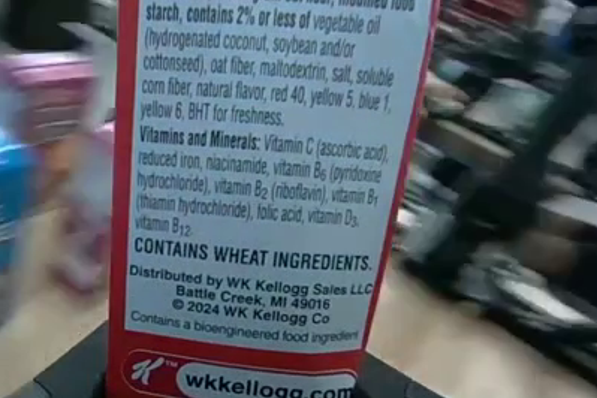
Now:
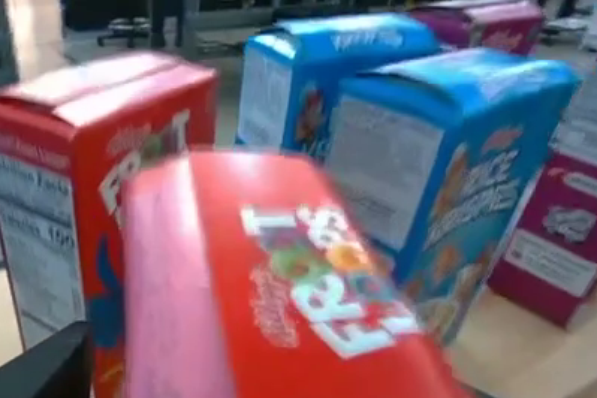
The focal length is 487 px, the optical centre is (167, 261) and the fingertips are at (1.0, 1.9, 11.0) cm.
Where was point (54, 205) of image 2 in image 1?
out of view
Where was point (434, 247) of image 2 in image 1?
out of view
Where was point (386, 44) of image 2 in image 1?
out of view
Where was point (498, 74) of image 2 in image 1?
out of view
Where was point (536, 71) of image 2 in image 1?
[1, 155]
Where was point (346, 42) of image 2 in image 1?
out of view
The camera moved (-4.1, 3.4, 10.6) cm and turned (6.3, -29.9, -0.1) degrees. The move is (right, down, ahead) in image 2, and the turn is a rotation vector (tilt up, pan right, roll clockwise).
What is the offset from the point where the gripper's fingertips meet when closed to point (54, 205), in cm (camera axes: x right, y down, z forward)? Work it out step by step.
Match in image 1: out of view, so can't triangulate
Depth ≈ 14.3 cm
Right of the camera = (x - centre x) · depth / focal length = (54 - 167) · 14.3 / 487 = -3.3 cm
Down from the camera = (y - centre y) · depth / focal length = (205 - 261) · 14.3 / 487 = -1.6 cm
From the fingertips = (right, down, depth) - fingertips = (-3.3, -1.6, 14.3) - (1.0, 1.9, 11.0) = (-4.3, -3.5, 3.3) cm
Between the fingers? no
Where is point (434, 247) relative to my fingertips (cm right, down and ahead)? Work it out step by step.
Match in image 1: out of view, so can't triangulate
Depth ≈ 15.7 cm
Right of the camera = (x - centre x) · depth / focal length = (434 - 167) · 15.7 / 487 = 8.6 cm
Down from the camera = (y - centre y) · depth / focal length = (247 - 261) · 15.7 / 487 = -0.5 cm
From the fingertips = (right, down, depth) - fingertips = (8.6, -0.5, 15.7) - (1.0, 1.9, 11.0) = (7.6, -2.4, 4.7) cm
Between the fingers? no
